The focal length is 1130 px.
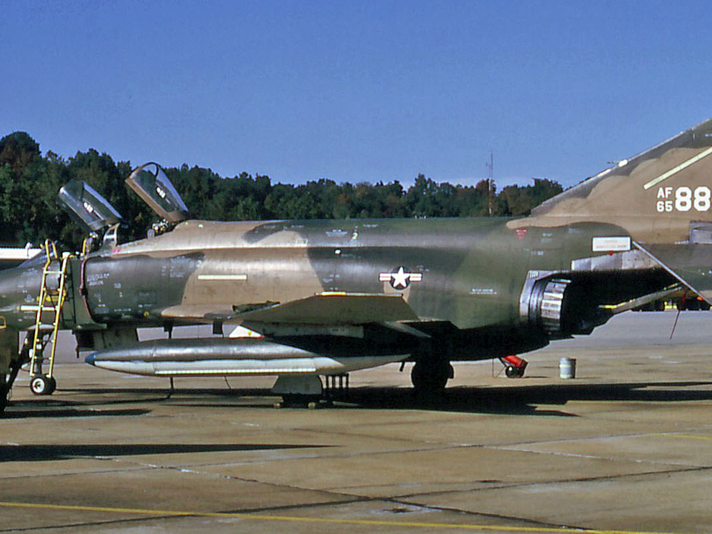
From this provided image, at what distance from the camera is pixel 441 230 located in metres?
18.9

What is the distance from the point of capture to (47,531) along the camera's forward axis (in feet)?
27.2

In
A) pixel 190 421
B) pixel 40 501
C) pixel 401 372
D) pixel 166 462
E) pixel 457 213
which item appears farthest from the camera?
pixel 457 213

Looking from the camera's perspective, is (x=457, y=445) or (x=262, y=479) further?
(x=457, y=445)

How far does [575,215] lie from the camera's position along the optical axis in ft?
60.0

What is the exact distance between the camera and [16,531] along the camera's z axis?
8.28 meters

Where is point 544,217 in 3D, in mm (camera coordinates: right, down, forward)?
(3093, -808, 18490)

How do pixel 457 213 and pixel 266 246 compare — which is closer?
pixel 266 246

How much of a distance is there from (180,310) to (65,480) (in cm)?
876

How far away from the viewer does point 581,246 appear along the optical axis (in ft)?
58.7

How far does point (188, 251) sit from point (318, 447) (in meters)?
7.61

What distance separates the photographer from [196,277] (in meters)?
19.7

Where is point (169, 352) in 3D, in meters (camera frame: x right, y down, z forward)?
(-2.96, 1.36, 18.08)

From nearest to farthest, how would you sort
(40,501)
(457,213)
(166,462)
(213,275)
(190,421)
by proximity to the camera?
(40,501), (166,462), (190,421), (213,275), (457,213)

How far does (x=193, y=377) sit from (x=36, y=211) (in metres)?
64.8

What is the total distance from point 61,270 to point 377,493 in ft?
40.3

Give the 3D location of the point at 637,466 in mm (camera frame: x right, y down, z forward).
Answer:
(2864, 2034, 11476)

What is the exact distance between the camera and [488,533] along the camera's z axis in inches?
322

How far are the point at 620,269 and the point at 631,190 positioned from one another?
1346 millimetres

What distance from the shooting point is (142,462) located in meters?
12.1

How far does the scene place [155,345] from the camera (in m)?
18.3

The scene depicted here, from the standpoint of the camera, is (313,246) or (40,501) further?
(313,246)

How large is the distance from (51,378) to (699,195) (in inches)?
454
